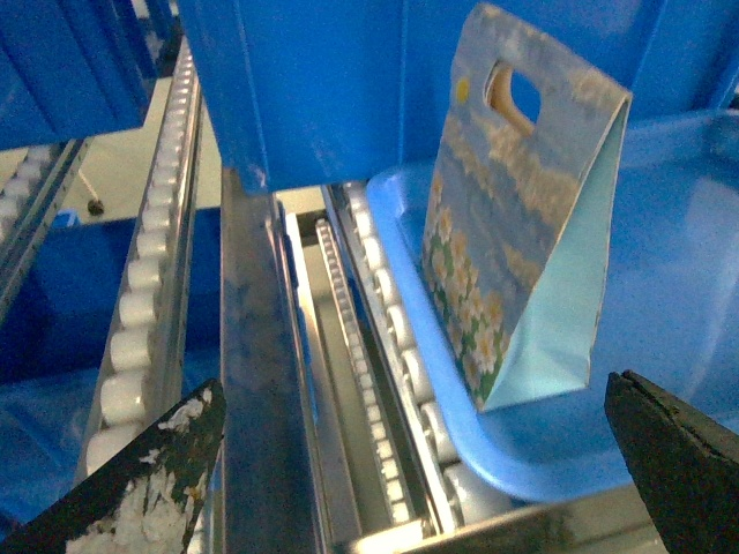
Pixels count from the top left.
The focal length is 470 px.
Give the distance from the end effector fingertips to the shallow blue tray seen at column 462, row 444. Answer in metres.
approximately 0.107m
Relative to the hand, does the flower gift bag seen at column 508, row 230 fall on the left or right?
right
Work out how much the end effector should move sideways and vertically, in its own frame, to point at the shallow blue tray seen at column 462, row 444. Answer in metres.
0.025m to the right, then 0.087m down
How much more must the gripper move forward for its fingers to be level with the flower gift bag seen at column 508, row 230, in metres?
approximately 0.101m
